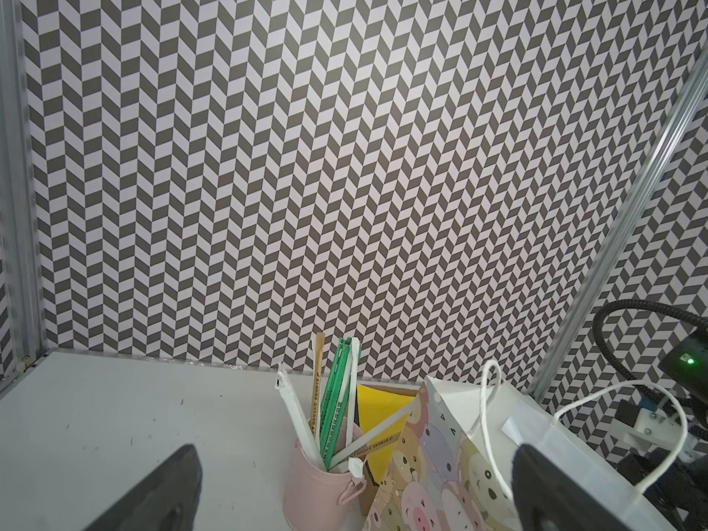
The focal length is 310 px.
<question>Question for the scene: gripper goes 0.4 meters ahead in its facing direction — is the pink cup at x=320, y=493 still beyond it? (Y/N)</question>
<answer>N</answer>
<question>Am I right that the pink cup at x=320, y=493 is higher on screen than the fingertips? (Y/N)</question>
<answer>N</answer>
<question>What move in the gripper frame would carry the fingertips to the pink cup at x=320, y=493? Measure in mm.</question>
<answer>left by 34, down by 304 and forward by 174</answer>
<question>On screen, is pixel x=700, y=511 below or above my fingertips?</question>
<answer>below</answer>
